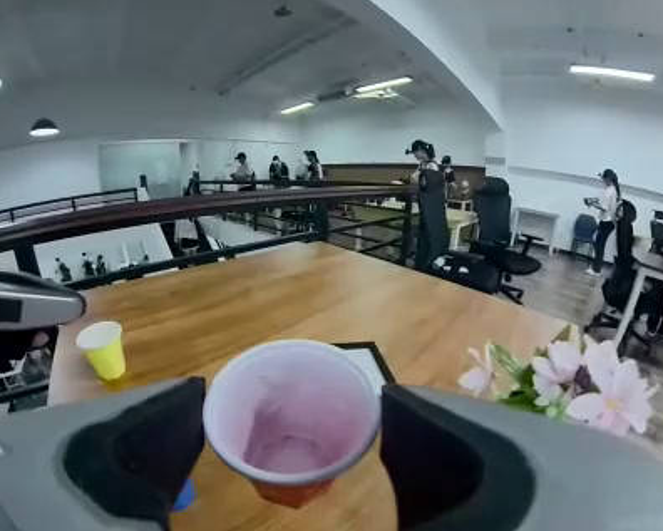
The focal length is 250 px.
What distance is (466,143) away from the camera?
4.701m

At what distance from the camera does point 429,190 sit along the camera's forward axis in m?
1.786

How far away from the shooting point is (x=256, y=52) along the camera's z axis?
11.858ft

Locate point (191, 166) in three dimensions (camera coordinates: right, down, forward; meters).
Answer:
(-3.085, -2.245, 4.894)

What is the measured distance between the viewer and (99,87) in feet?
9.657

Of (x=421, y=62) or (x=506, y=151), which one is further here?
(x=506, y=151)

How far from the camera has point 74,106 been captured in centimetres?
272.6

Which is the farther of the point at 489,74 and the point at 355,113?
the point at 355,113

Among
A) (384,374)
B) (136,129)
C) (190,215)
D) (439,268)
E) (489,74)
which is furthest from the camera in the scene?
(136,129)

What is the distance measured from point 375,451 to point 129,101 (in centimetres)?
619.6

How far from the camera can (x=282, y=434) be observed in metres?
0.109

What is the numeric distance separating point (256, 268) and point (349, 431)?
0.753 metres

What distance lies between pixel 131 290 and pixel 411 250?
232.9 cm

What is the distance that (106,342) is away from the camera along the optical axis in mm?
304

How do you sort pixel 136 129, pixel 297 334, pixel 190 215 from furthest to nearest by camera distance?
pixel 136 129
pixel 190 215
pixel 297 334

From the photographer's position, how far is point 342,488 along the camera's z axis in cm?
23.0

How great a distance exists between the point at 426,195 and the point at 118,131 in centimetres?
554.9

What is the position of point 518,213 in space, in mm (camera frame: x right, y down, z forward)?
(3461, -913, 4225)

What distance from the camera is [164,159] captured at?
4.465m

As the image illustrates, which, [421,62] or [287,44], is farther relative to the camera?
[287,44]

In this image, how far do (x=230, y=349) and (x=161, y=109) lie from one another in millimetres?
5963

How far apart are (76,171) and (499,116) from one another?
7.938 m

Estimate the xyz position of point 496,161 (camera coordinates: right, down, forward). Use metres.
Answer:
(3.233, -1.942, 4.390)
